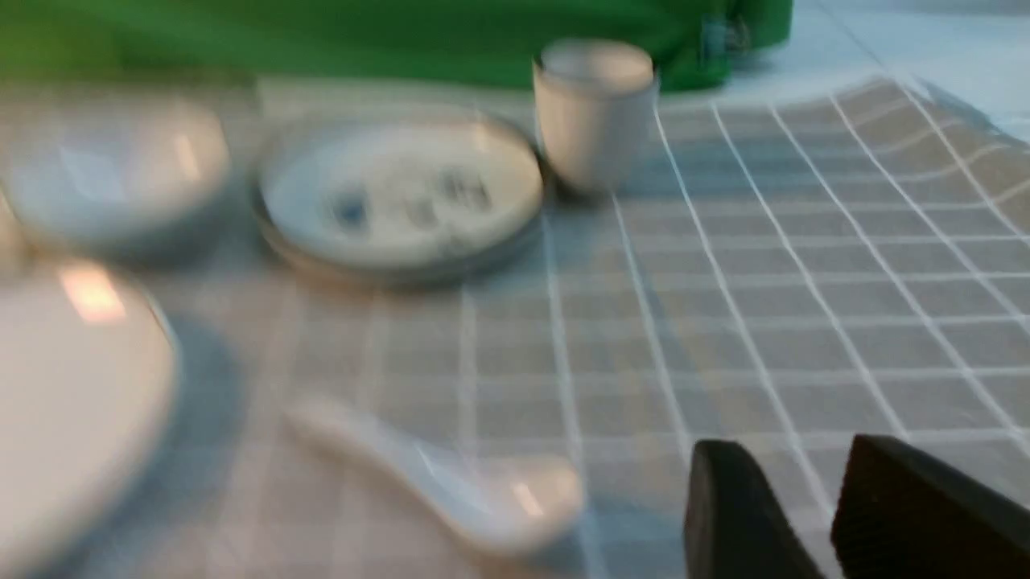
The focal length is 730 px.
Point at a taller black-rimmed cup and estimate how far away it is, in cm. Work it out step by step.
Position in the image: (595, 75)
Edge pixels: (597, 39), (597, 195)
Span in pixels = 195 - 39 = 156 px
Real span ≈ 10.5 cm
Distance from the camera = focal length * real span / span in pixels = 730 * 10.5 / 156 = 49.1 cm
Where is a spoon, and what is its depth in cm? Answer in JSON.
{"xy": [505, 501], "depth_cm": 30.4}
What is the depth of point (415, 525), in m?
0.30
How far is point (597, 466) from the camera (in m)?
0.32
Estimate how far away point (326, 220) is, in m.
0.46
